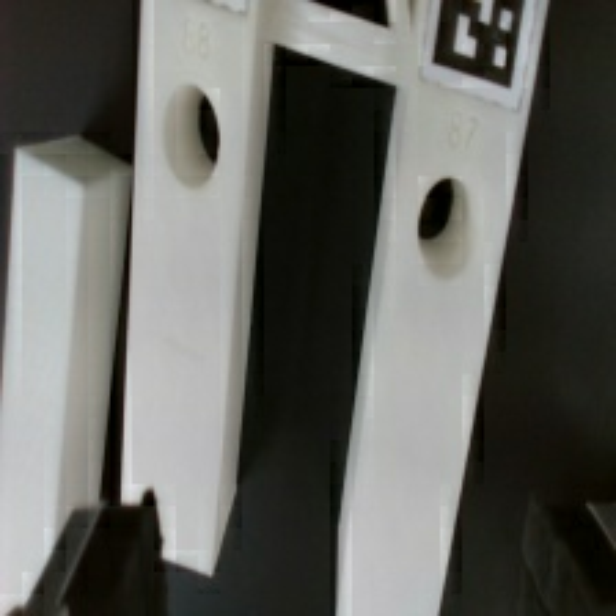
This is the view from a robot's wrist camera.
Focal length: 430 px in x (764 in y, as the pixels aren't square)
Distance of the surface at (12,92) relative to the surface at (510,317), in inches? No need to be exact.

about 7 inches

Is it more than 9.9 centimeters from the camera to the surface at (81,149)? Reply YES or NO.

YES

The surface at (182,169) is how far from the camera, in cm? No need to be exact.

about 13 centimeters

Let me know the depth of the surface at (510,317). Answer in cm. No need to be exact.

about 15 centimeters

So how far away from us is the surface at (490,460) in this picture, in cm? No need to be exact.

about 16 centimeters

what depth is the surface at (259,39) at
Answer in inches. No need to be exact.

about 5 inches

